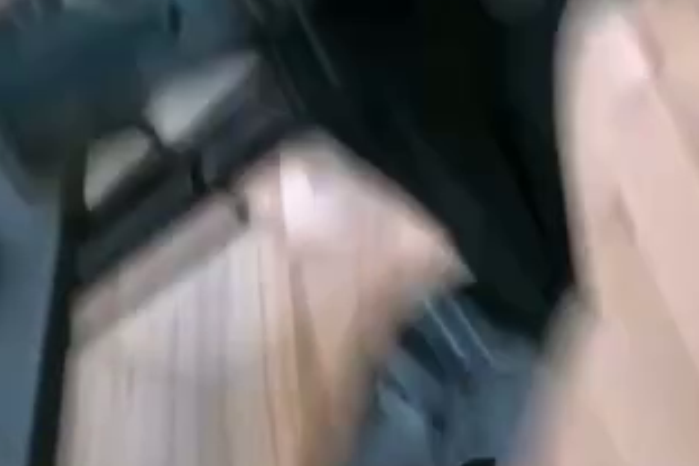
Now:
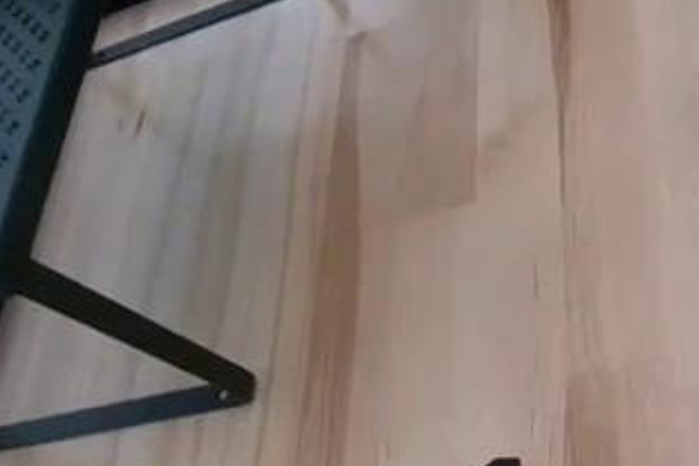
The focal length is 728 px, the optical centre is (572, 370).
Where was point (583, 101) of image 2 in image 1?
hidden
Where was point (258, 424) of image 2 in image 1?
out of view
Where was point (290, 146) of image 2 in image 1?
[261, 366]
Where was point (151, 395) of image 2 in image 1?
out of view
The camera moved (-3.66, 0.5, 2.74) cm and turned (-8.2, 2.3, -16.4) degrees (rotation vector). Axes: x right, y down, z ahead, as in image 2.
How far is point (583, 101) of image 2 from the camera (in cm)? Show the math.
Match in image 1: hidden, so can't triangulate
Depth ~ 37.1 cm
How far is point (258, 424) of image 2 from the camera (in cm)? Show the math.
Match in image 1: out of view, so can't triangulate
Depth ~ 36.2 cm
